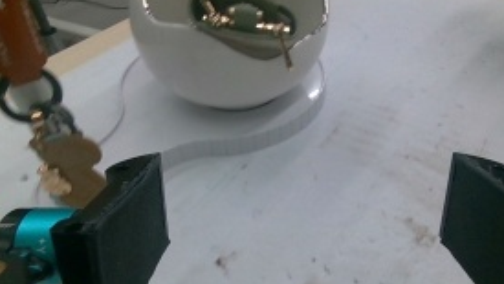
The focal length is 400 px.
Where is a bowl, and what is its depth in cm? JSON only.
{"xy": [231, 65], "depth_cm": 23.5}
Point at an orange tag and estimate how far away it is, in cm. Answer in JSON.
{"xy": [4, 32], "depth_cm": 15.0}
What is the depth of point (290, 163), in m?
0.275
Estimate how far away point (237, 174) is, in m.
0.269
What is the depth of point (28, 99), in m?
0.182
